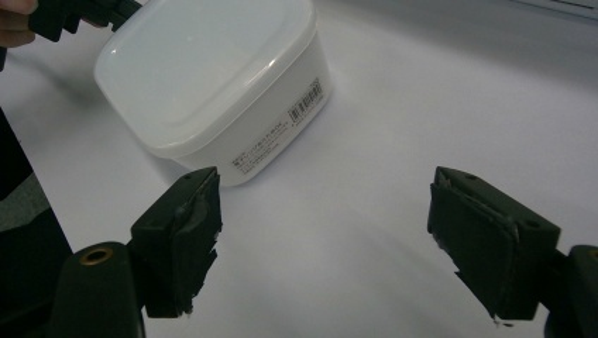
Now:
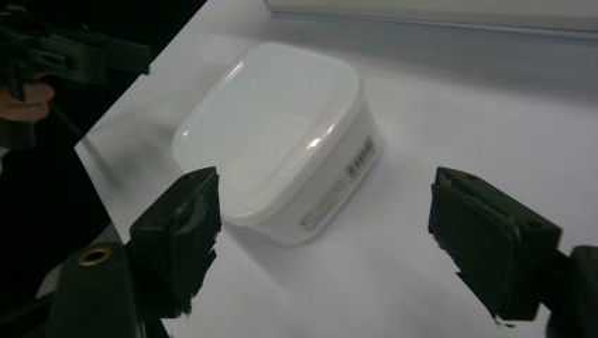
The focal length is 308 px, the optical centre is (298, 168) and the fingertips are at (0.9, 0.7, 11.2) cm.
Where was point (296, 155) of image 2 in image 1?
[232, 87]
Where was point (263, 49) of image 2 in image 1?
out of view
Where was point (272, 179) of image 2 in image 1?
[204, 110]
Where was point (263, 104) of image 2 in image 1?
[201, 27]
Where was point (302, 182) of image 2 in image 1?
[237, 117]
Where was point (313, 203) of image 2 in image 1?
[250, 143]
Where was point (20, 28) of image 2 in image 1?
out of view
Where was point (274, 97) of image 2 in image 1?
[214, 21]
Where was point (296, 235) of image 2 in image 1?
[229, 177]
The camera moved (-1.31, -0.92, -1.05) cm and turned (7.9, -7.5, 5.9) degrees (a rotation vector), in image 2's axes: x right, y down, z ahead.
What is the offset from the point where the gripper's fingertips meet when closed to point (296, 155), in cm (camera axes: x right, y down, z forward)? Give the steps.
Same point in image 1: (232, 87)
Lens distortion: small
With the camera's turn undone = (232, 87) rotated by (-7.9, 7.5, -5.9) degrees = (269, 137)
Shift in x = 269 - 296 = -27 px
Pixels from centre = 269 - 298 = -29 px
Depth = (focal length * move right - pixels from centre * move ahead) / shift = (308 * (-1.31) - (-29) * (-1.05)) / (-27) = (-403.48 - 30.45) / (-27) = -433.93 / (-27) = 16.1 cm
Right of the camera = (x - centre x) * depth / focal length = (296 - 298) * 16.1 / 308 = -0.1 cm
Down from the camera = (y - centre y) * depth / focal length = (155 - 168) * 16.1 / 308 = -0.7 cm
From the fingertips = (right, down, depth) - fingertips = (-0.1, -0.7, 16.1) - (0.9, 0.7, 11.2) = (-1.0, -1.4, 4.9) cm
Between the fingers? no
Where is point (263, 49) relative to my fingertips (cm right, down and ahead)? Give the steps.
Same point in image 1: out of view, so can't triangulate
Depth ≈ 22.4 cm
Right of the camera = (x - centre x) * depth / focal length = (263 - 298) * 22.4 / 308 = -2.5 cm
Down from the camera = (y - centre y) * depth / focal length = (49 - 168) * 22.4 / 308 = -8.7 cm
From the fingertips = (right, down, depth) - fingertips = (-2.5, -8.7, 22.4) - (0.9, 0.7, 11.2) = (-3.4, -9.4, 11.2) cm
Between the fingers? no
